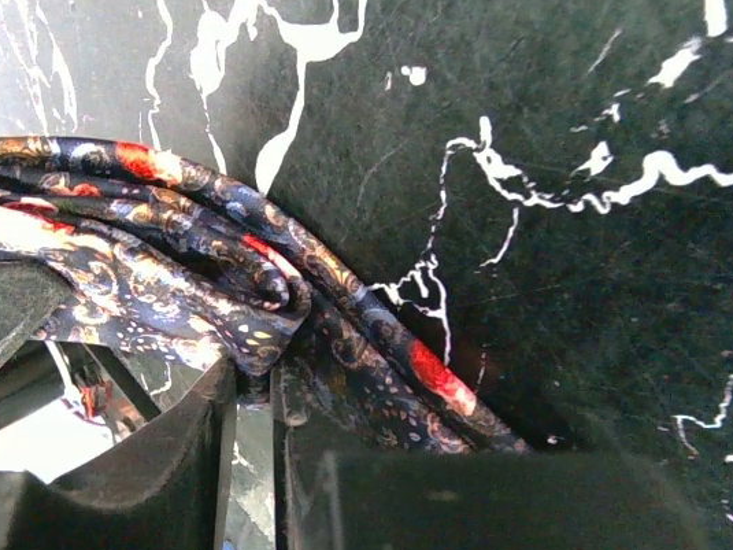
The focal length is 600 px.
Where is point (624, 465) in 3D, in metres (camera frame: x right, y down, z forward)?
(0.015, 0.011, 0.036)

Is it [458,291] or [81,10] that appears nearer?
[458,291]

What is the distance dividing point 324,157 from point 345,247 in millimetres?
20

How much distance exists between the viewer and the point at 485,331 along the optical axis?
0.115m

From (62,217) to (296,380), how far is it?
0.063 m

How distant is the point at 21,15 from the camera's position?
19.3 centimetres

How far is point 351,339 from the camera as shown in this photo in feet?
0.439

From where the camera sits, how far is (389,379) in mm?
129

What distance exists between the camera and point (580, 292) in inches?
3.90

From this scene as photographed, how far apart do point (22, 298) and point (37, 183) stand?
1.06 inches

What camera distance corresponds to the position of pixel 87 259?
0.414 ft

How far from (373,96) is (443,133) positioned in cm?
1.5

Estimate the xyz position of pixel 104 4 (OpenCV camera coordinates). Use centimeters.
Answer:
(-7.1, -7.3, 15.5)

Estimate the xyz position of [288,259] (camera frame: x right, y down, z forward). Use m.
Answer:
(-0.019, -0.004, 0.140)

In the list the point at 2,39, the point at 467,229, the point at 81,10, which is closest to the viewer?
the point at 467,229

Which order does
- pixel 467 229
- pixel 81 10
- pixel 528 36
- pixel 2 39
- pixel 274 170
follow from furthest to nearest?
1. pixel 2 39
2. pixel 81 10
3. pixel 274 170
4. pixel 467 229
5. pixel 528 36

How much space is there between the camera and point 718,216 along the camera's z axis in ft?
0.268

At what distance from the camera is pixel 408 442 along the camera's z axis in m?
0.131

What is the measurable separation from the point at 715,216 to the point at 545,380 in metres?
0.041

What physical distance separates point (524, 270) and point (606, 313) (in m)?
0.014

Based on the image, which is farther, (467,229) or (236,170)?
(236,170)

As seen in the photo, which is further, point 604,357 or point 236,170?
point 236,170

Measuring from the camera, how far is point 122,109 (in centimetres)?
17.2
